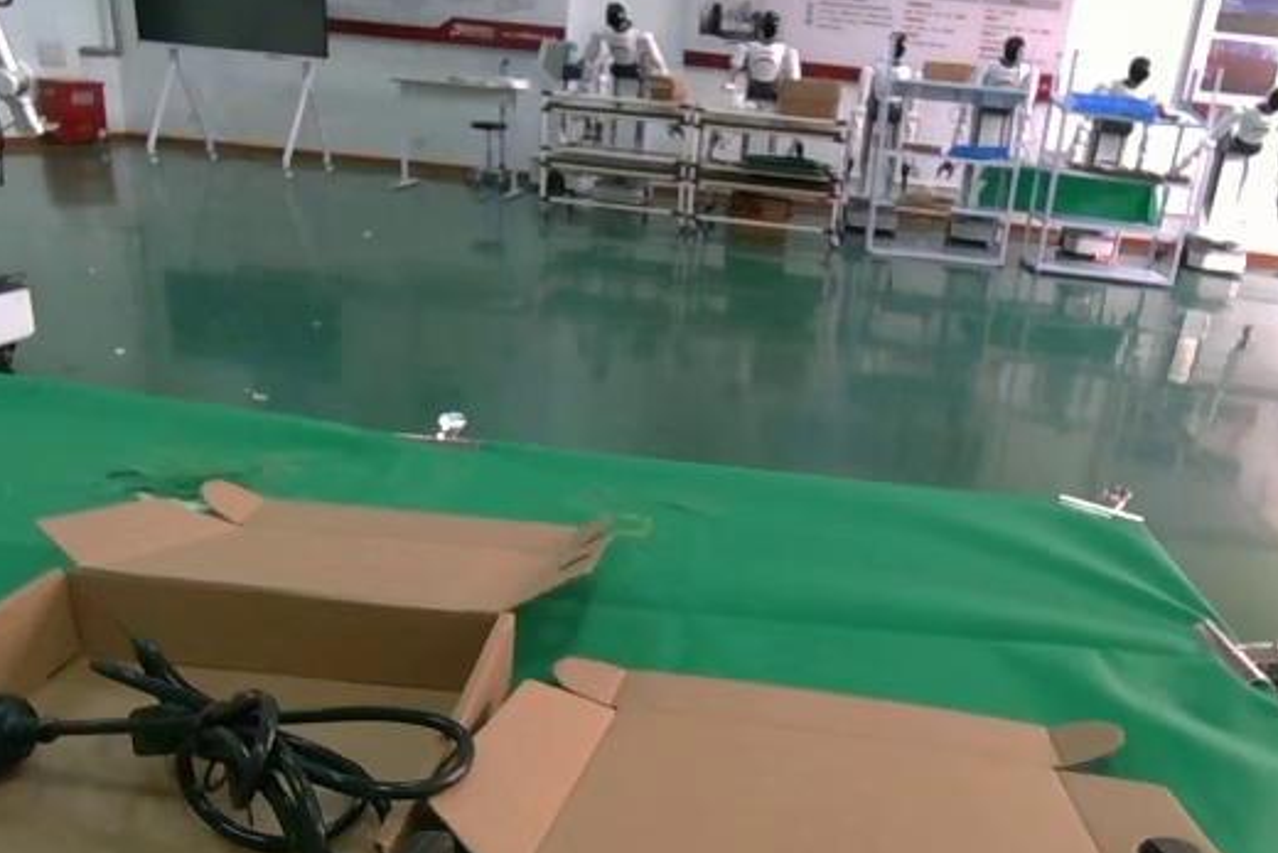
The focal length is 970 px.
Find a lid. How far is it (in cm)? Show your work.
Position in the image: (296, 546)
Edges: (60, 516), (586, 575)
Span in pixels = sqrt((586 - 60)^2 + (575 - 516)^2) = 529 px
Physical span ≈ 31.4 cm
Distance = focal length * physical span / span in pixels = 970 * 31.4 / 529 = 57.6 cm
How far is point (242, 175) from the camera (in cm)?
590.9
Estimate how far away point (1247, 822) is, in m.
0.470
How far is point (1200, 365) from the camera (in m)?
4.292
